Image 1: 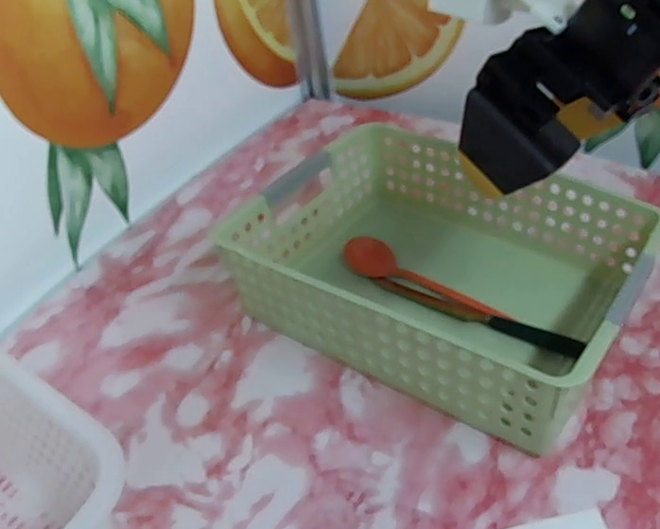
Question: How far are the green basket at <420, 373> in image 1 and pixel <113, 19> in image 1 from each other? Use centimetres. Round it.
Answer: 47 cm

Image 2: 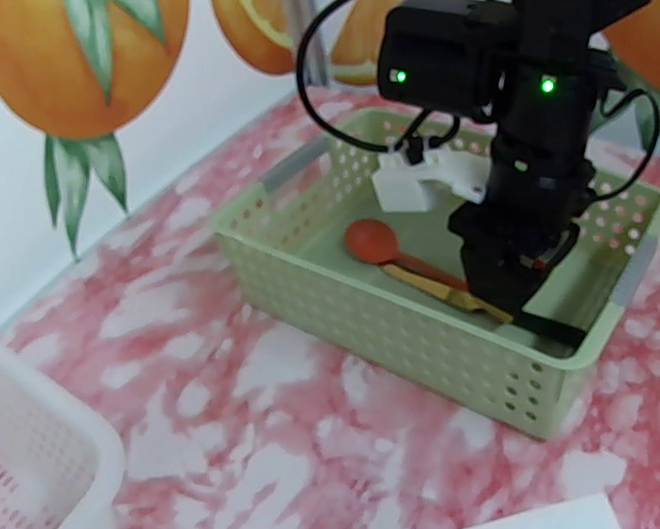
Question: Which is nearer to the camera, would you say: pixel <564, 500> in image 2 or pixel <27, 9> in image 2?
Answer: Pixel <564, 500> in image 2

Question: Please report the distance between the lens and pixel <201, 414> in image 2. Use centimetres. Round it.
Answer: 44 cm

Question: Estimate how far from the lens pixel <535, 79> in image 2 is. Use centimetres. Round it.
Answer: 32 cm

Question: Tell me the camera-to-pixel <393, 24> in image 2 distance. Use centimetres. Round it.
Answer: 35 cm

